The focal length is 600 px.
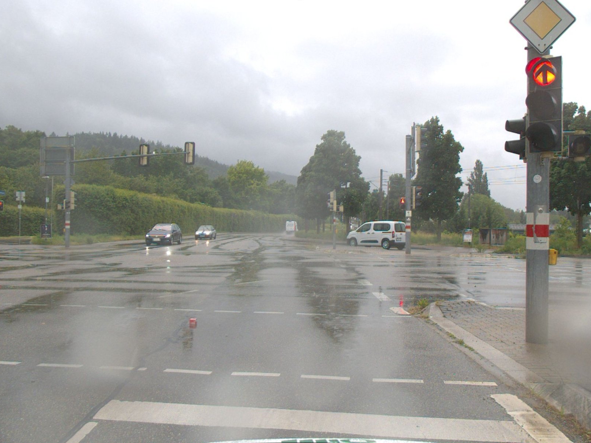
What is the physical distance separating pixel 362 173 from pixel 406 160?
23072 millimetres

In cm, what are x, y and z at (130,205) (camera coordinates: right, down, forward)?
(-1455, -137, 5252)

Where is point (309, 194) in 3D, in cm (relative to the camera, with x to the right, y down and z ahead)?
(128, -231, 5341)

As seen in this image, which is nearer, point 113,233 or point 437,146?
point 437,146

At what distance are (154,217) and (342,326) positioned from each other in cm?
5324

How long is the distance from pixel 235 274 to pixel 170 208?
49895 mm

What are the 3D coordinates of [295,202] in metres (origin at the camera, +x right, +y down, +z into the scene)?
(-0.02, -2.26, 75.68)

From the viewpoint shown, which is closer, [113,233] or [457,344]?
[457,344]

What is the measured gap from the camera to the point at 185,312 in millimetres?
9945

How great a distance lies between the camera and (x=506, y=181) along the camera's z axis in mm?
7796

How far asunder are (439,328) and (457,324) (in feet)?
1.31

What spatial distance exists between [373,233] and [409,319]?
31.0 metres

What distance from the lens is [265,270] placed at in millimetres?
19036

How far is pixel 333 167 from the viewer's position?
173ft

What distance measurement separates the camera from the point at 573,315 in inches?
393

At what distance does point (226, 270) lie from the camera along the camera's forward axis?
18.8 m

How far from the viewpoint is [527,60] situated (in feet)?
25.2

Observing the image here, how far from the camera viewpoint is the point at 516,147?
25.5 feet

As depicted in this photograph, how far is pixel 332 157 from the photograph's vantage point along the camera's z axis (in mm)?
52645

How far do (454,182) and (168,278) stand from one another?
33.4 meters

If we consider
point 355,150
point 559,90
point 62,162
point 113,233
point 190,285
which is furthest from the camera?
point 355,150

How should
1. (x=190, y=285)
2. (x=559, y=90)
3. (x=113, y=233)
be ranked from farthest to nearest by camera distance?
(x=113, y=233) → (x=190, y=285) → (x=559, y=90)
